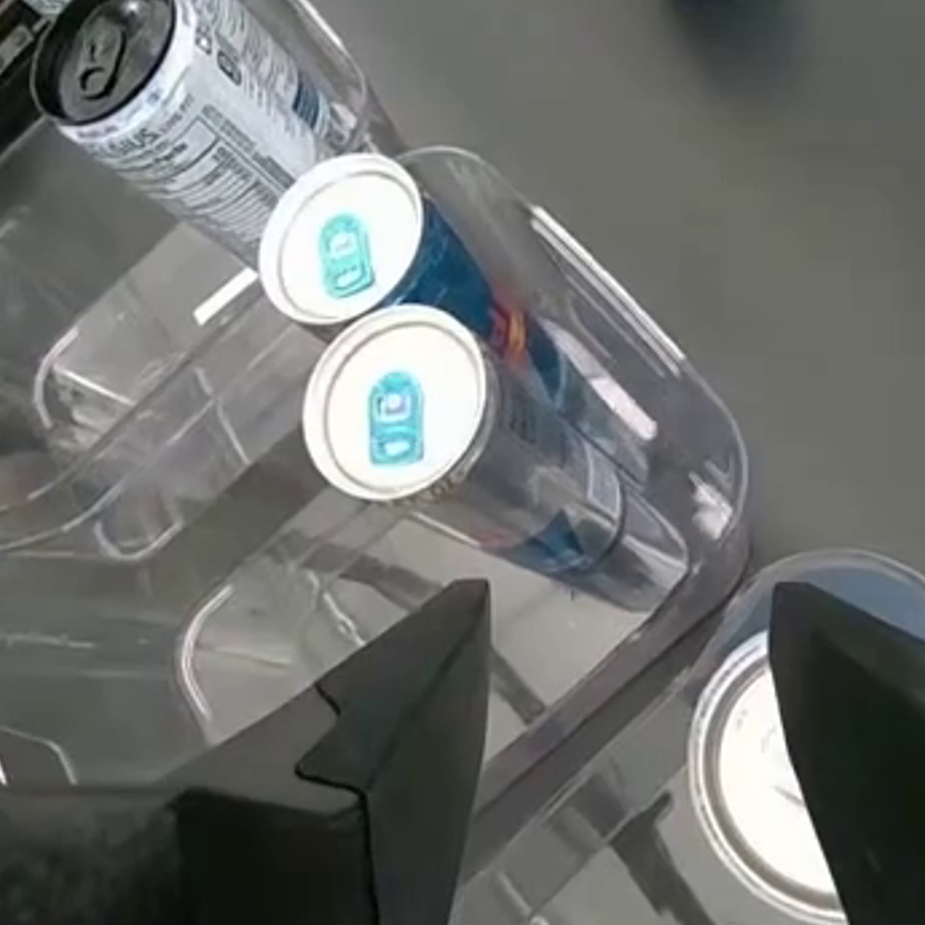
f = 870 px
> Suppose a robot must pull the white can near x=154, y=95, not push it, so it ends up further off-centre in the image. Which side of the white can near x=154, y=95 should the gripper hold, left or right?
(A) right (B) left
B
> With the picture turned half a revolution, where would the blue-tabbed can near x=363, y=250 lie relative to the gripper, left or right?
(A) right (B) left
A
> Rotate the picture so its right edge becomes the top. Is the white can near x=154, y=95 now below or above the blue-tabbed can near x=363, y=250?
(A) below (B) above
A
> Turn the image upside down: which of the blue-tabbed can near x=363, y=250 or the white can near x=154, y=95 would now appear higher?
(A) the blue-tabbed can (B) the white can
A
